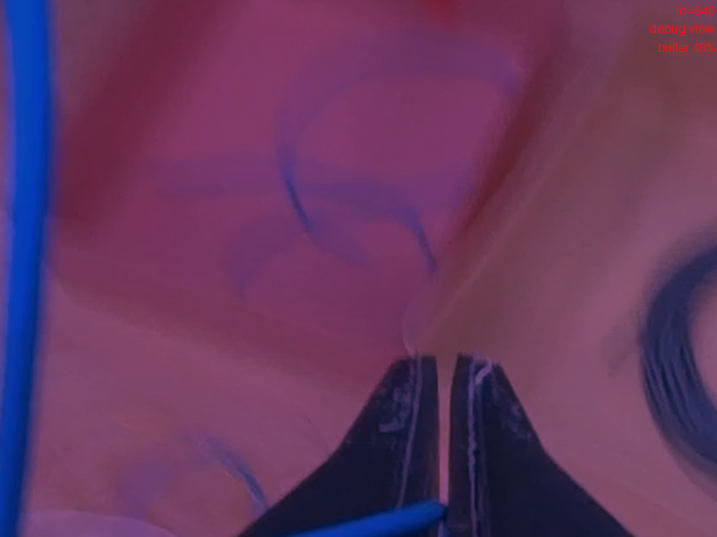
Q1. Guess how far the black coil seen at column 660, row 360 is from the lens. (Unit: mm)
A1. Around 450 millimeters.

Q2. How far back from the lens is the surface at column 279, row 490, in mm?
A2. Around 456 millimeters.

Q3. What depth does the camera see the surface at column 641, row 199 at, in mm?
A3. Around 500 millimeters.

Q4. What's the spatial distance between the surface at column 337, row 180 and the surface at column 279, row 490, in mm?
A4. Around 150 millimeters.

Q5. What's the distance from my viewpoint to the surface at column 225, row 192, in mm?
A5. Around 531 millimeters.

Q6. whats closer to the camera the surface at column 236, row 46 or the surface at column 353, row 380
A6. The surface at column 353, row 380.

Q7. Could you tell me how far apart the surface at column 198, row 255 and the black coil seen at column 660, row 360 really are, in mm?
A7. Around 210 millimeters.

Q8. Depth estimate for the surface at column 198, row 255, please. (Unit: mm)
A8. Around 516 millimeters.

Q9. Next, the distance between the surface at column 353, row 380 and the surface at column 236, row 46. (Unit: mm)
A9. Around 206 millimeters.

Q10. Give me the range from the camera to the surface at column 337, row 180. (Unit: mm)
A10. Around 527 millimeters.

